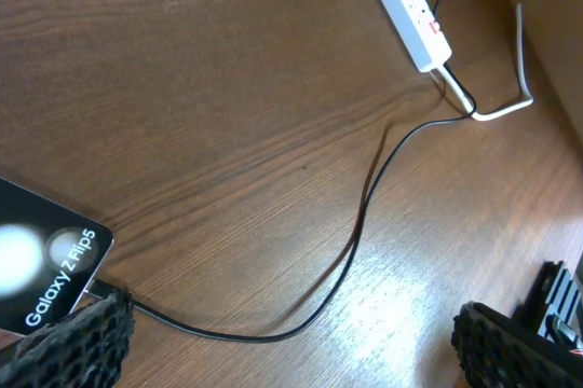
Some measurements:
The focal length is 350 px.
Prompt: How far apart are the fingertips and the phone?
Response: 18 centimetres.

